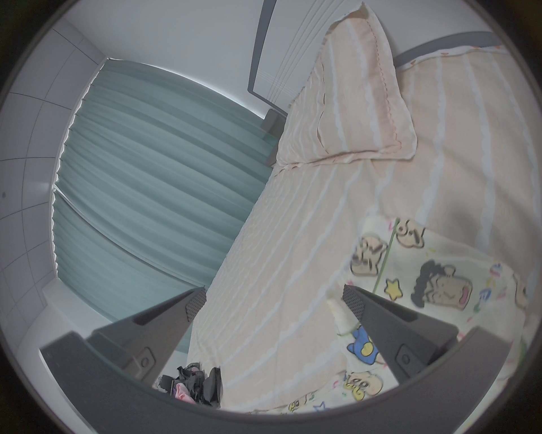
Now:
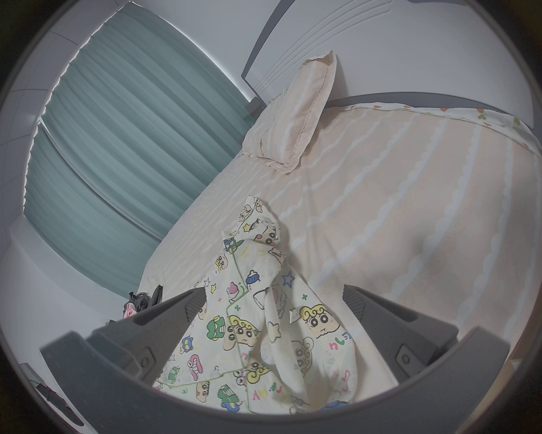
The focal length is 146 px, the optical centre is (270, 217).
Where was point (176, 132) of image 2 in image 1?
[196, 171]
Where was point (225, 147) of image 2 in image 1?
[254, 174]
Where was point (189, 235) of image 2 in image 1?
[242, 292]
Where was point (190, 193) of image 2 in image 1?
[228, 234]
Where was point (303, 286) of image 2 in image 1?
out of view
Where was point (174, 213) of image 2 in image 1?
[215, 258]
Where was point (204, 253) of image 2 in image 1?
[286, 338]
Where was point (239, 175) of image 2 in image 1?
[292, 195]
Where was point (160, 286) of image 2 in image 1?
[216, 369]
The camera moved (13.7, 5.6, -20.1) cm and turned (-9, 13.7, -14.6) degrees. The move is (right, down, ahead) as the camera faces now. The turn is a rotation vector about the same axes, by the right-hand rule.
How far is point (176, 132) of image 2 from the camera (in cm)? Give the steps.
Same point in image 1: (196, 171)
Lens distortion: too large to triangulate
Estimated depth ≈ 110.0 cm
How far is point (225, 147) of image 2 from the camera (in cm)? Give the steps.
Same point in image 1: (254, 174)
Lens distortion: too large to triangulate
Estimated depth ≈ 136.9 cm
